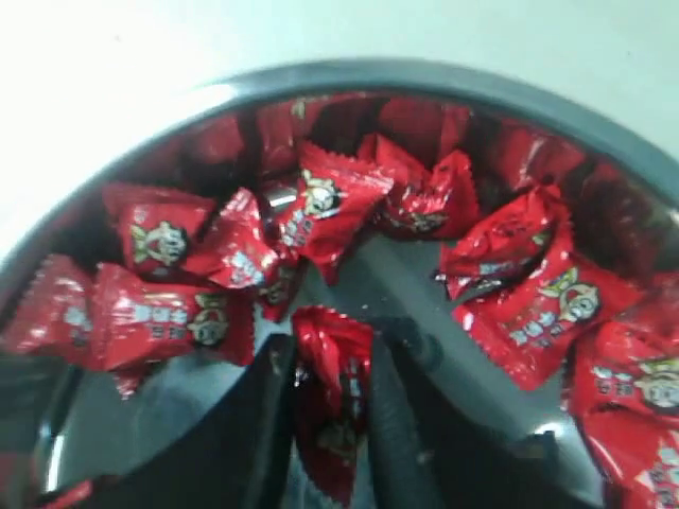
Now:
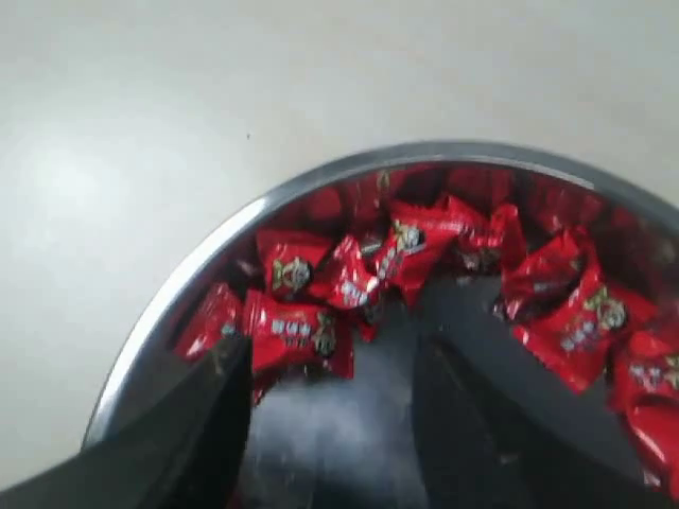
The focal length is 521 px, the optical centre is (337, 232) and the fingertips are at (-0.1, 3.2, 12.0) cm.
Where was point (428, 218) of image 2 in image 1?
[347, 171]
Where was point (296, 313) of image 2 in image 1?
[168, 295]
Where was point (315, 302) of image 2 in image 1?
[195, 280]
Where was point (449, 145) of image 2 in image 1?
[387, 67]
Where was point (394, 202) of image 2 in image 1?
[305, 144]
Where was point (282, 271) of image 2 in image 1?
[146, 241]
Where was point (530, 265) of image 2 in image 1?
[481, 236]
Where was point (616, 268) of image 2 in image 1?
[593, 238]
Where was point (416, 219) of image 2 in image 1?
[332, 172]
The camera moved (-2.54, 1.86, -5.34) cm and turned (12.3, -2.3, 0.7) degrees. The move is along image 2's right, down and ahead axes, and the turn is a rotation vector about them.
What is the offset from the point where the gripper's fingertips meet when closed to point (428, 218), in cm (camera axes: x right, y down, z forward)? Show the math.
In image 1: (347, 171)
Lens distortion: small
Without the rotation = (347, 171) rotated by (-12.3, 2.3, -0.7) degrees = (368, 283)
Shift in y = 283 - 218 = 65 px
Pixels from centre = 283 - 232 = 51 px
Depth = (focal length * move down - pixels from centre * move ahead) / shift = (521 * 1.86 - 51 * (-5.34)) / 65 = (969.06 - (-272.34)) / 65 = 1241.4 / 65 = 19.1 cm
Right of the camera = (x - centre x) * depth / focal length = (428 - 337) * 19.1 / 521 = 3.3 cm
Down from the camera = (y - centre y) * depth / focal length = (218 - 232) * 19.1 / 521 = -0.5 cm
Offset = (right, down, depth) - fingertips = (3.3, -0.5, 19.1) - (-0.1, 3.2, 12.0) = (3.4, -3.7, 7.1) cm
If I closed now, would that point be between the fingertips? no
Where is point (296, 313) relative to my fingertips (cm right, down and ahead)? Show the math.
In image 1: (168, 295)
Lens distortion: small
Without the rotation = (168, 295) rotated by (-12.3, 2.3, -0.7) degrees = (184, 414)
Shift in x = 184 - 296 = -112 px
Pixels from centre = 184 - 337 = -153 px
Depth = (focal length * move right - pixels from centre * move ahead) / shift = (521 * (-2.54) - (-153) * (-5.34)) / (-112) = (-1323.34 - 817.02) / (-112) = -2140.36 / (-112) = 19.1 cm
Right of the camera = (x - centre x) * depth / focal length = (296 - 337) * 19.1 / 521 = -1.5 cm
Down from the camera = (y - centre y) * depth / focal length = (313 - 232) * 19.1 / 521 = 3.0 cm
Offset = (right, down, depth) - fingertips = (-1.5, 3.0, 19.1) - (-0.1, 3.2, 12.0) = (-1.4, -0.2, 7.1) cm
If I closed now, would that point be between the fingertips? no
